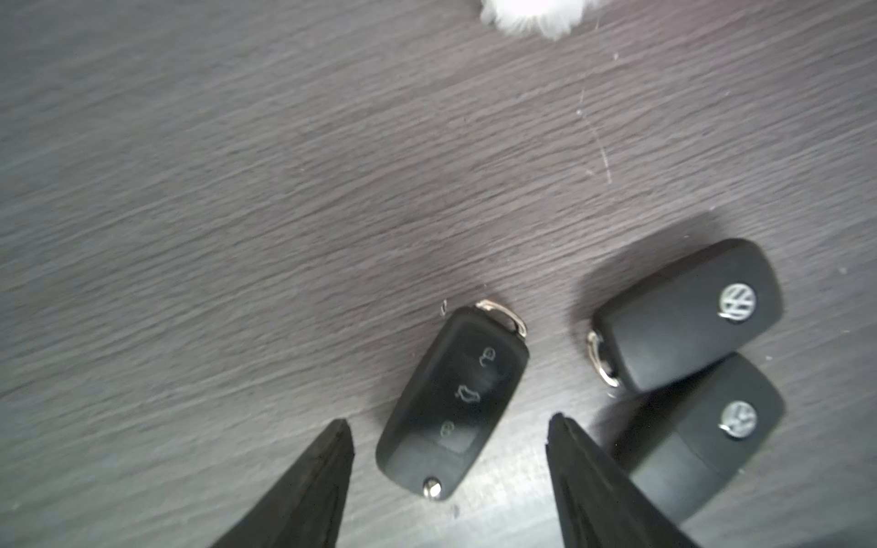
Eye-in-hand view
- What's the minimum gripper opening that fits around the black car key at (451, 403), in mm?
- That'd be about 33 mm.
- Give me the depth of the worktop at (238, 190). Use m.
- Estimated at 0.113 m.
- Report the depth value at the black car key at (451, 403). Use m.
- Looks like 0.102 m.
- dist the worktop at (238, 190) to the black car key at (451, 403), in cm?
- Looks like 10.5 cm.
